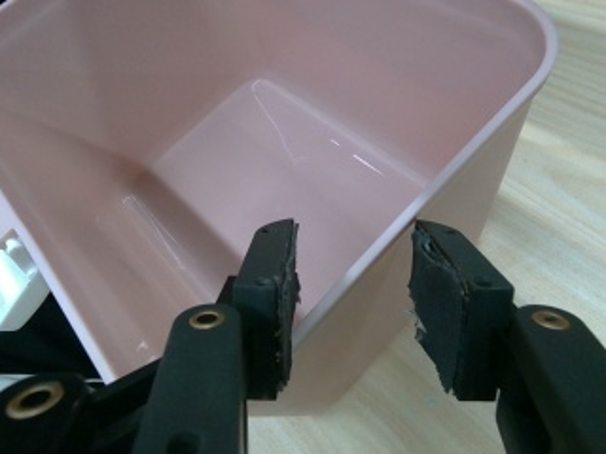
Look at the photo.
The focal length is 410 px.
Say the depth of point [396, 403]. About 198 mm from the camera.
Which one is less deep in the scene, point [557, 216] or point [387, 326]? Point [387, 326], it seems.
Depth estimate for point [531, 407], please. 62 mm from the camera.
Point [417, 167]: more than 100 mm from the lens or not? Yes
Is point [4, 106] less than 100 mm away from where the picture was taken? No
